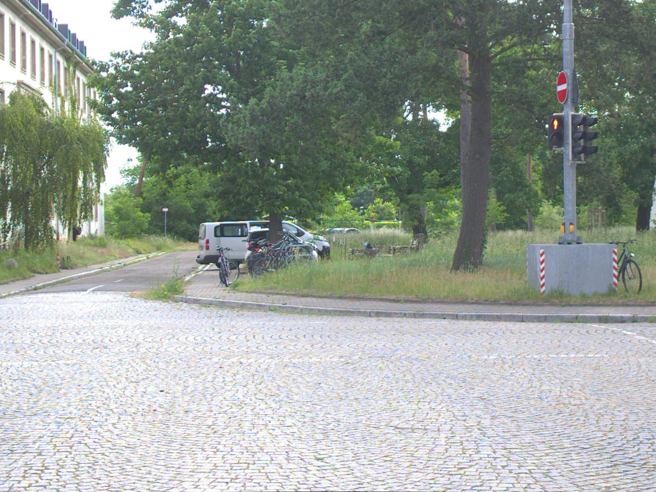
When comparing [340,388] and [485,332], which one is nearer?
[340,388]

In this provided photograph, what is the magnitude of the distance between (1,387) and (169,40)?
3689 cm

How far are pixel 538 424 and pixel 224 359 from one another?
19.6 feet

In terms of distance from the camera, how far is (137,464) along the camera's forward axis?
901 centimetres

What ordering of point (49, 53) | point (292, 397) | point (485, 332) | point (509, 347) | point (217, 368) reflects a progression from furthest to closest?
point (49, 53), point (485, 332), point (509, 347), point (217, 368), point (292, 397)

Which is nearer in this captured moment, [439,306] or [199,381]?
[199,381]

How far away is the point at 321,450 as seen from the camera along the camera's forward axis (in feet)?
31.2

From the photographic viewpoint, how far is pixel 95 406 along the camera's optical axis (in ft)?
39.1

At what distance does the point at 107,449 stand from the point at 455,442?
243 cm

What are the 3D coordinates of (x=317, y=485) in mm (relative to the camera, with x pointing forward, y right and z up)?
(8287, -63, -1404)

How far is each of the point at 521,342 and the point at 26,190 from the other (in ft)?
134

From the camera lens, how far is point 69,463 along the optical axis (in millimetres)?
8941

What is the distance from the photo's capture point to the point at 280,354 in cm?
1673

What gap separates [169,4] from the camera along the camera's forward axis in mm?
47911

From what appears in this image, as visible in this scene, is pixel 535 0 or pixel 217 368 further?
pixel 535 0

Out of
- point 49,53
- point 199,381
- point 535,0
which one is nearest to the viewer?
point 199,381

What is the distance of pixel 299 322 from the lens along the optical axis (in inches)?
892

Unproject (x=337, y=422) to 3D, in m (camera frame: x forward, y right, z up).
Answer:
(10.95, 0.07, -1.37)

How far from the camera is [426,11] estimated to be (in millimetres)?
29086

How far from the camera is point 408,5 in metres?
28.7

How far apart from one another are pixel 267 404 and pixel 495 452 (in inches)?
123

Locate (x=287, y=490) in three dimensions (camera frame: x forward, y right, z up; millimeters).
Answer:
(8125, -235, -1401)

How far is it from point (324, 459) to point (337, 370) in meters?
5.91
